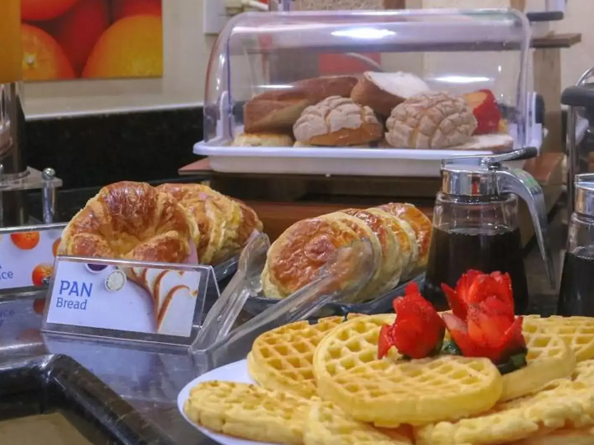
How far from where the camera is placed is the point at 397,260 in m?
1.20

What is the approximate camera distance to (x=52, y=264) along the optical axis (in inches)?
50.1

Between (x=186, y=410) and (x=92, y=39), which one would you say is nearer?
(x=186, y=410)

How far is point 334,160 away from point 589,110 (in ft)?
0.95

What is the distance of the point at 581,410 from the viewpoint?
2.45 ft

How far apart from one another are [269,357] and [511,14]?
2.54ft

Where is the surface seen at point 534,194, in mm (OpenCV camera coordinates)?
(214, -26, 1102)

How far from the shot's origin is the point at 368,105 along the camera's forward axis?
1.43m

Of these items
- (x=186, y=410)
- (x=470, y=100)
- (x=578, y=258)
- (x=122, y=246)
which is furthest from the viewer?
(x=470, y=100)

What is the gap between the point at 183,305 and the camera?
110 cm

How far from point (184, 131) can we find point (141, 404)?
904mm

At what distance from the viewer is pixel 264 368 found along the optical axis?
872 mm

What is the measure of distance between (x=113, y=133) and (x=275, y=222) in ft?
1.45

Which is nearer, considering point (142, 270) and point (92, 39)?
point (142, 270)

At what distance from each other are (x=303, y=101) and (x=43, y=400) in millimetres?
580

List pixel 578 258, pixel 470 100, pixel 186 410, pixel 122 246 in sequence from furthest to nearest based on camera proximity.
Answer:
pixel 470 100
pixel 122 246
pixel 578 258
pixel 186 410

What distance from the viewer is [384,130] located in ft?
4.66

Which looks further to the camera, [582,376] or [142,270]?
[142,270]

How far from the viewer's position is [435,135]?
4.51 feet

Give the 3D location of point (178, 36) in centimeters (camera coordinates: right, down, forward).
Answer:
(-18, -29, 180)

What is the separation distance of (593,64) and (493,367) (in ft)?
3.51

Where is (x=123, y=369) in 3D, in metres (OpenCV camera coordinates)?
(-0.15, 0.13, 1.03)

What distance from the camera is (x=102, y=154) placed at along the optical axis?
1.72m
